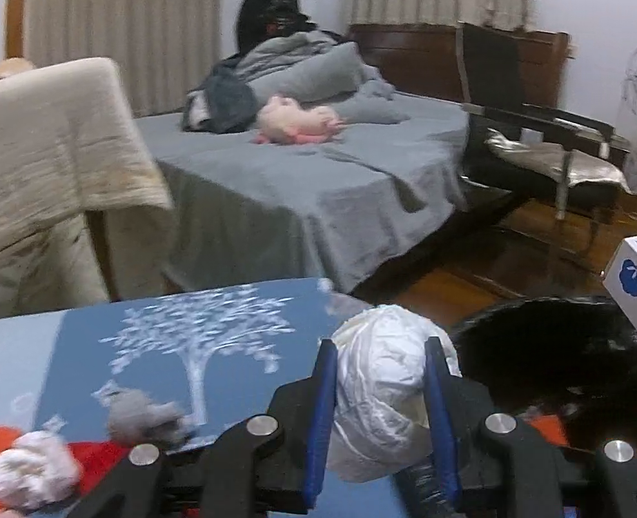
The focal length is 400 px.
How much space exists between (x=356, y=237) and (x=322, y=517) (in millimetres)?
828

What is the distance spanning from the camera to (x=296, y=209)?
0.847 m

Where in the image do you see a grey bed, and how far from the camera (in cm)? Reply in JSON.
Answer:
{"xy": [315, 170], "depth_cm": 99.1}

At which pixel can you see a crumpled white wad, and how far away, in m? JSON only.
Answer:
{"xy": [380, 389], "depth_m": 0.104}

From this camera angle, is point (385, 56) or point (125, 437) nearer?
point (125, 437)

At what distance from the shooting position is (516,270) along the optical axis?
1380 mm

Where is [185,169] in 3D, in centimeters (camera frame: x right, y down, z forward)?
(-43.0, -27.8, 118.9)

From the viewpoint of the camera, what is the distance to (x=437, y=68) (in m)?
2.439

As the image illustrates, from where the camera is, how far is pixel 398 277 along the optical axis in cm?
125.8

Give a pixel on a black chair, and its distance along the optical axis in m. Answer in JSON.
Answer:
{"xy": [491, 66], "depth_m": 1.221}

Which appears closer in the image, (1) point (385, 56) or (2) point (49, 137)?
(2) point (49, 137)

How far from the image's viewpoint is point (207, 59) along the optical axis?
2.595m

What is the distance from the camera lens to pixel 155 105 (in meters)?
2.463

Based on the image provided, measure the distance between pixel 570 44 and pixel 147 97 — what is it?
2.800 meters

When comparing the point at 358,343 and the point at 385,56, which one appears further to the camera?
the point at 385,56

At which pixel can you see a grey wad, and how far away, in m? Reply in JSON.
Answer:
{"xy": [147, 416], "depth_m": 0.250}

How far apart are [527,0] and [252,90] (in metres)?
1.803

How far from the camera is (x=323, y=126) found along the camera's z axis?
4.023 feet

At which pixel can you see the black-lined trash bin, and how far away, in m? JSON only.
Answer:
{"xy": [547, 324], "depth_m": 0.376}

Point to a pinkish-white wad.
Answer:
(31,469)

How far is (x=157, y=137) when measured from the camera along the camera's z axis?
62.41 inches

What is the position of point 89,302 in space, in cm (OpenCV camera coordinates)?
(-85.7, 16.4, 128.2)

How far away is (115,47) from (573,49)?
9.577 feet
